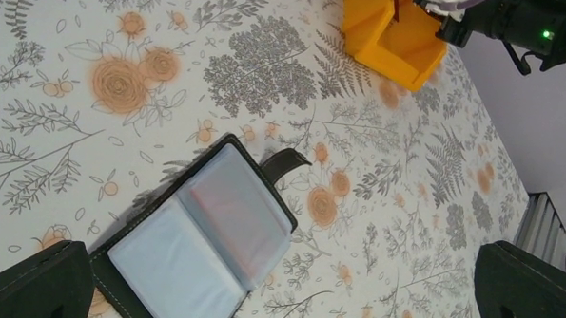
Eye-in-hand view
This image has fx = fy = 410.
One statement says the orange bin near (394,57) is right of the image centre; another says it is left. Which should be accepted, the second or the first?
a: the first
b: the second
a
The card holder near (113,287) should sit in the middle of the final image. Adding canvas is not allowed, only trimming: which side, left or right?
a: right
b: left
a
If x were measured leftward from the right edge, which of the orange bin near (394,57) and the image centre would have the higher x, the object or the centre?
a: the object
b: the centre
b
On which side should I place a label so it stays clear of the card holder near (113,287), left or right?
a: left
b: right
b
